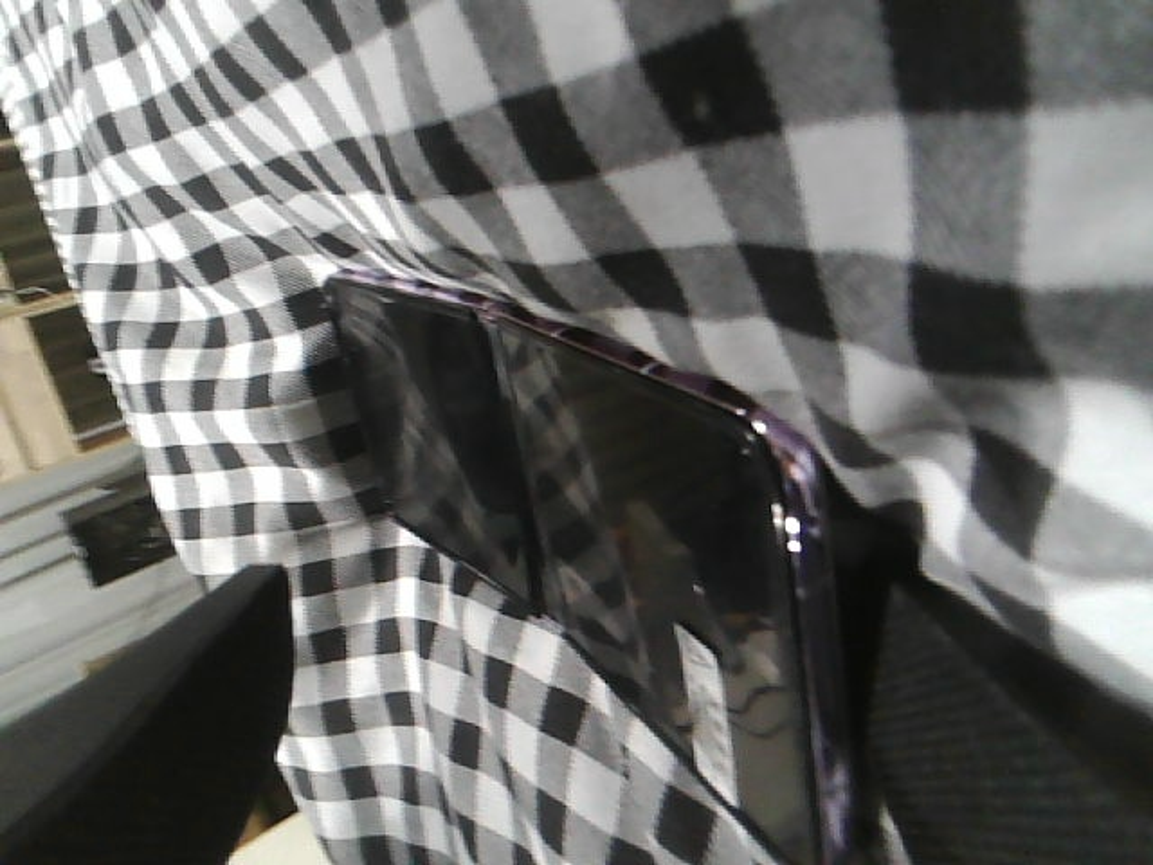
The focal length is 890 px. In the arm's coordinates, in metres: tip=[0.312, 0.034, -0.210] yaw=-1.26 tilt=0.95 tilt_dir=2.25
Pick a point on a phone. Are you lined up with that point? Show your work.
Phone: pixel (595, 523)
Spot straight below the gripper: (700, 553)
Error right in the image: about -0.025 m
Error up in the image: about -0.017 m (as if seen from straight overhead; perspective puts the point's pixel above the landing spot)
Image right, in the arm's axes = (cos(yaw), sin(yaw)) = (cos(-1.26), sin(-1.26)) = (0.306, -0.952)
Image up, in the arm's axes = (-sin(yaw), cos(yaw)) = (0.952, 0.306)
Move = error right * image right + error up * image up = -0.025 * (0.306, -0.952) + (-0.017) * (0.952, 0.306) = (-0.024, 0.019) m
Target = tip + move = (0.312, 0.034) + (-0.024, 0.019) = (0.288, 0.053) m
Distance to move = sqrt((-0.024)^2 + 0.019^2) = 0.031 m
Lined up (within 0.02 m)? 0.031 >= 0.02, so no
